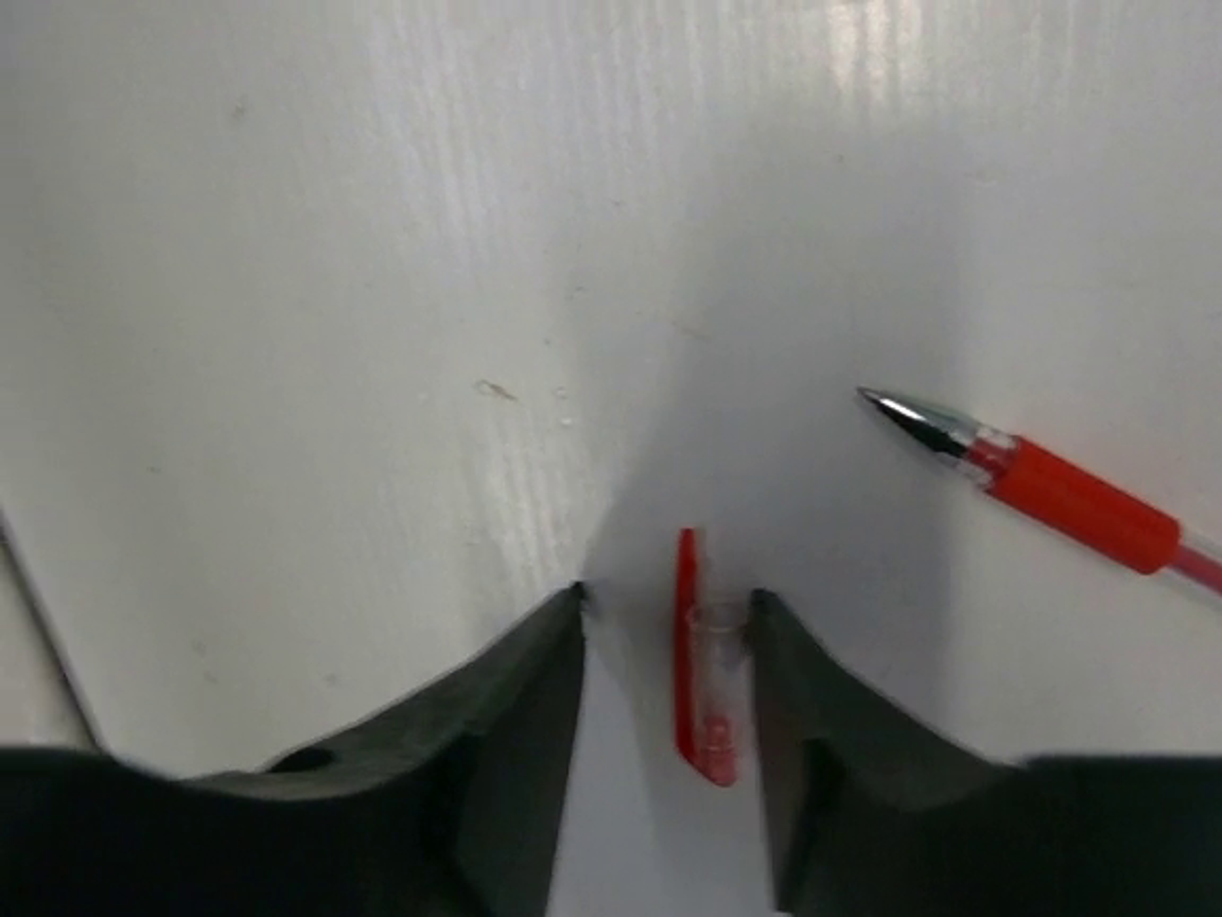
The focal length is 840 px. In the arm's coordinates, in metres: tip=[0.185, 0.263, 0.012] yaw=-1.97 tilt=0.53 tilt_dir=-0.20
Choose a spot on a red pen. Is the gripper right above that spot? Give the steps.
Red pen: at (1010, 468)
Going straight down, the gripper lands at: (665, 607)
Gap right in the image ≈ 0.055 m
Gap up in the image ≈ 0.031 m
Image right, in the arm's axes = (cos(yaw), sin(yaw)) = (cos(-1.97), sin(-1.97)) = (-0.389, -0.921)
Image up, in the arm's axes = (-sin(yaw), cos(yaw)) = (0.921, -0.389)
Move = gap right × image right + gap up × image up = 0.055 × (-0.389, -0.921) + 0.031 × (0.921, -0.389) = (0.007, -0.063) m
New position = tip + move = (0.185, 0.263) + (0.007, -0.063) = (0.192, 0.200) m
Distance to move = √(0.007² + (-0.063)²) = 0.063 m
Lined up (within 0.02 m)? 0.063 ≥ 0.02, so no
